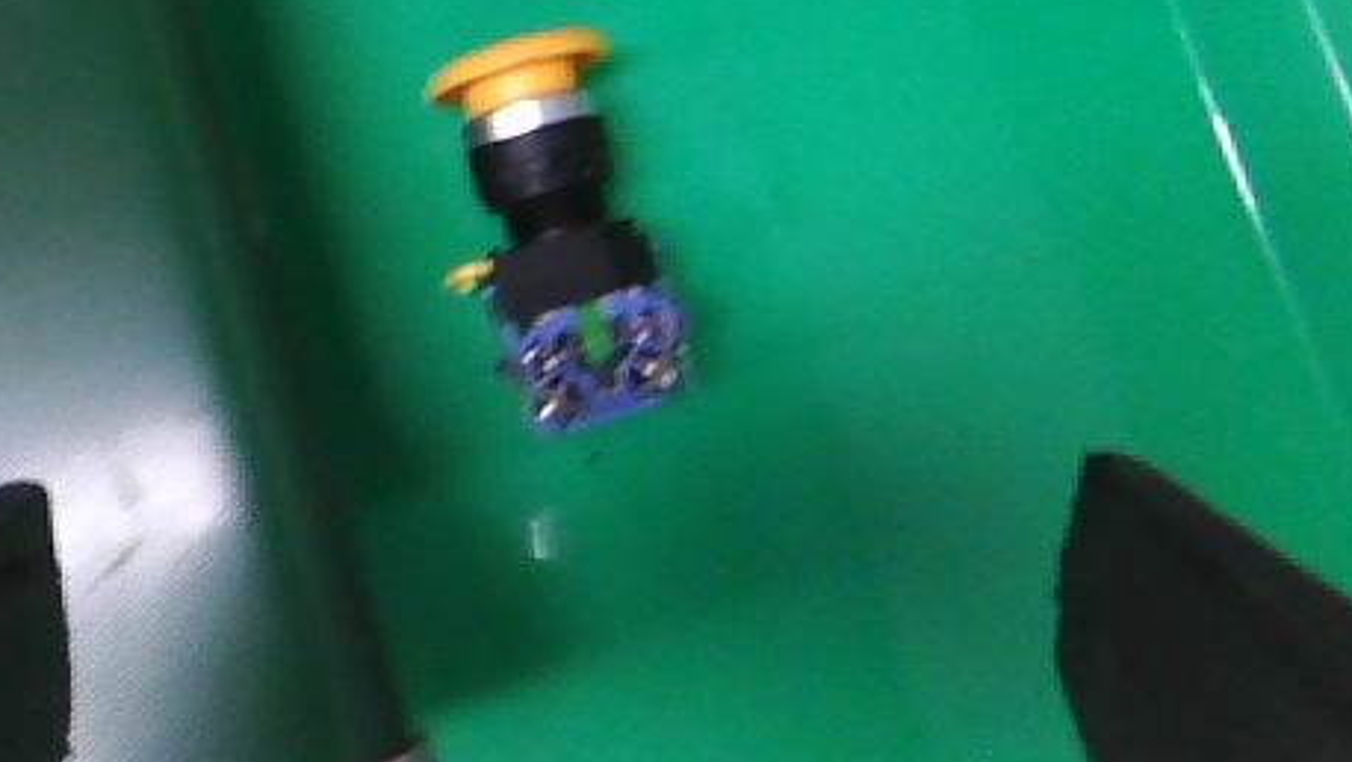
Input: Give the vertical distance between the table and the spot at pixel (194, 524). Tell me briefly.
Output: Its height is 6.3 centimetres.
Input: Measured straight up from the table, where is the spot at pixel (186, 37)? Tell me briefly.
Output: It's 6.0 centimetres up.
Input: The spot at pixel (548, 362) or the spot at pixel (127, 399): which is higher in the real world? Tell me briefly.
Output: The spot at pixel (127, 399) is higher.
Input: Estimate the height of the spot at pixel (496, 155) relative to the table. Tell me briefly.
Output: It's 2.8 centimetres up.
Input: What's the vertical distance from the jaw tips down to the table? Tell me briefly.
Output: The tips are 18.6 centimetres up.
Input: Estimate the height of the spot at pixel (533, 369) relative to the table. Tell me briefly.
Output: Its height is 2.6 centimetres.
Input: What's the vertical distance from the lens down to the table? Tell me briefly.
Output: It's 30.6 centimetres up.
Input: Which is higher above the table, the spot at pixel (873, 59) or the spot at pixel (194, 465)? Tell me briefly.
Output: The spot at pixel (194, 465) is higher.
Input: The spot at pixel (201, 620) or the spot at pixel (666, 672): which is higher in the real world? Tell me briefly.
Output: It's the spot at pixel (201, 620).
